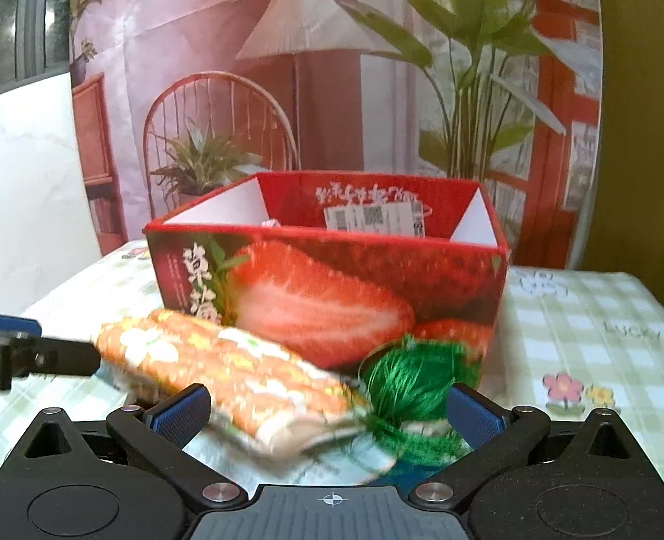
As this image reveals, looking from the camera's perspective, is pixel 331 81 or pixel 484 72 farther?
pixel 331 81

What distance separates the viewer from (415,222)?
0.44 m

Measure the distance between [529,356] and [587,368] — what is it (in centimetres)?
6.3

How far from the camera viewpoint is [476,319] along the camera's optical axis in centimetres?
23.7

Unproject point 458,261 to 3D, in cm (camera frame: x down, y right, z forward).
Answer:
(-0.6, 8.2, 22.4)

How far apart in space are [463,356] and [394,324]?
0.184 feet

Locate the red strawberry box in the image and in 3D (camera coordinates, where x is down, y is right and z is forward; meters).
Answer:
(326, 292), at (0.016, -0.004, 0.266)

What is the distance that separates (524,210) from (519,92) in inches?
7.63

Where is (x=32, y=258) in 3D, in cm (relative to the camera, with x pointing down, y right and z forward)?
(-6.4, -97.0, 88.0)

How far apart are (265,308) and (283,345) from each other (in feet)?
0.12

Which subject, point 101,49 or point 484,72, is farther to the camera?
point 101,49

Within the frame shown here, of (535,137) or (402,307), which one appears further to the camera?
(535,137)

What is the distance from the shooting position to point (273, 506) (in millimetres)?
50

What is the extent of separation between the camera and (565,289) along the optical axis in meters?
0.42

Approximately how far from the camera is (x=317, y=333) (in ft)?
0.94

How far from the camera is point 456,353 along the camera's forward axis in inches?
9.36

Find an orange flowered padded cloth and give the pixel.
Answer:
(229,364)

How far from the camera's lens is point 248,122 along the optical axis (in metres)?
0.60

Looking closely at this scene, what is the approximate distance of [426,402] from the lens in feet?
0.71
